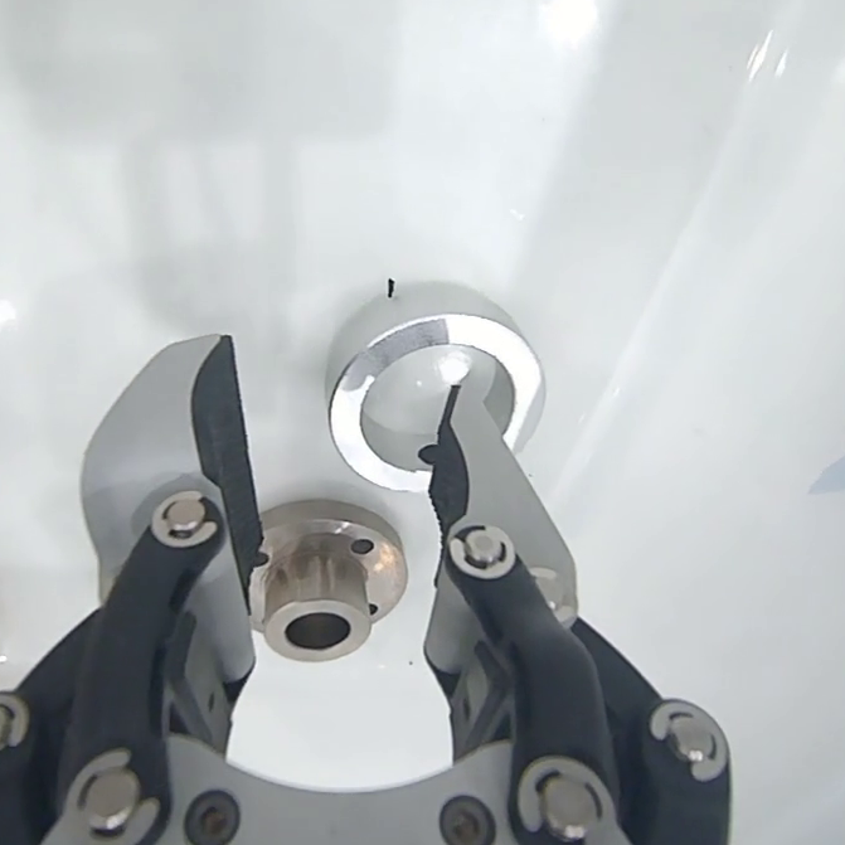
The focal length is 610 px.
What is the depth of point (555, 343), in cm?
14.9
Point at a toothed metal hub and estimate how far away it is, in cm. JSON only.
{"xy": [316, 597], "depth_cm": 15.9}
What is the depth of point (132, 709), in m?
0.067
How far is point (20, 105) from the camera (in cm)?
10.9
